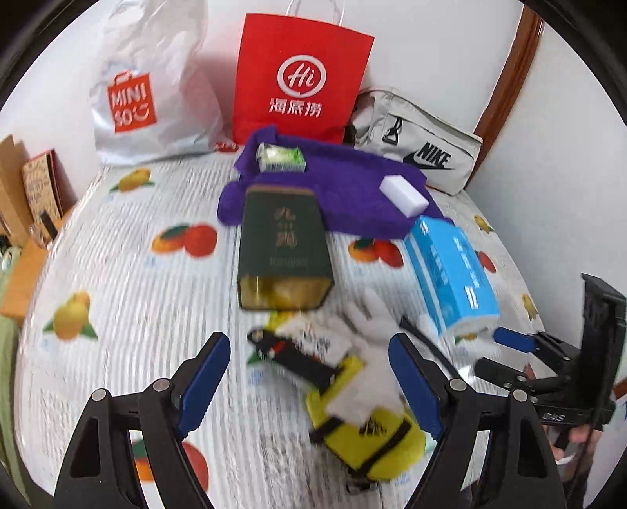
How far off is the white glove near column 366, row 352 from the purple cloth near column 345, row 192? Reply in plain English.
Going straight from the purple cloth near column 345, row 192 to the white glove near column 366, row 352 covers 0.272 meters.

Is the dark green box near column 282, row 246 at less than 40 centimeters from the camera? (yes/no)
Yes.

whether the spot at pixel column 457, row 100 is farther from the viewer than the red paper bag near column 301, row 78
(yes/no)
Yes.

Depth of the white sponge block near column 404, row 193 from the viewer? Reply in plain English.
The white sponge block near column 404, row 193 has a depth from the camera of 0.372 meters.

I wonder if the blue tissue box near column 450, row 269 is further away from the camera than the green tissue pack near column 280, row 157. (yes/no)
No.

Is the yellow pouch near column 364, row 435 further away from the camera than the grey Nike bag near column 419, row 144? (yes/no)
No.

